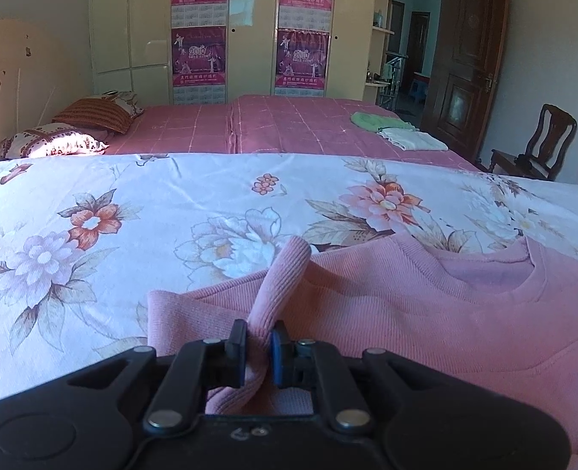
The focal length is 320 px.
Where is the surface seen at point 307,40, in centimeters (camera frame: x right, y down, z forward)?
(16.6, -143.1, 203.6)

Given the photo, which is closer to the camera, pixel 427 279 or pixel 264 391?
pixel 264 391

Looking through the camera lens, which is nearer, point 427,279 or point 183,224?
point 427,279

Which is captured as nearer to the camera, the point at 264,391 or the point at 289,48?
the point at 264,391

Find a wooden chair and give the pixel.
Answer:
(541, 145)

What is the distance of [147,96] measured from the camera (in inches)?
79.64

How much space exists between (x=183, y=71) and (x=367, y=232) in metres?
2.232

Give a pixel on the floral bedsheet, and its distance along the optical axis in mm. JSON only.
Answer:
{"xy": [97, 227], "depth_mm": 237}

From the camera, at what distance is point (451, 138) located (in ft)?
9.379

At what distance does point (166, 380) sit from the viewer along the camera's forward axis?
71 mm

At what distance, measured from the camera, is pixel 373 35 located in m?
2.257

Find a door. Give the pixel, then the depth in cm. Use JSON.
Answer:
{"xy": [468, 60], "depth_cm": 239.3}

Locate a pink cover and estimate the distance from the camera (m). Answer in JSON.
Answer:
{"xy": [289, 128], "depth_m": 1.232}

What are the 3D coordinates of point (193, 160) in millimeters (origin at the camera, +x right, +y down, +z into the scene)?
(-107, -85, 344)

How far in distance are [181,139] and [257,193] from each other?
1.075 meters

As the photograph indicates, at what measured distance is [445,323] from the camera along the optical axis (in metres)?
0.191

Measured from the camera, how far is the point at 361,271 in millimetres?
223

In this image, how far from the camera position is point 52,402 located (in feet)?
0.161

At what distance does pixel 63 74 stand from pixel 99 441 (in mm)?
2026

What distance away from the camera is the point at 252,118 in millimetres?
1346

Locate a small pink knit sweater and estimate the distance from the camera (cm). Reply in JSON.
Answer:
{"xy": [417, 317], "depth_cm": 19.2}

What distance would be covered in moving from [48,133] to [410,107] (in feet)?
14.480
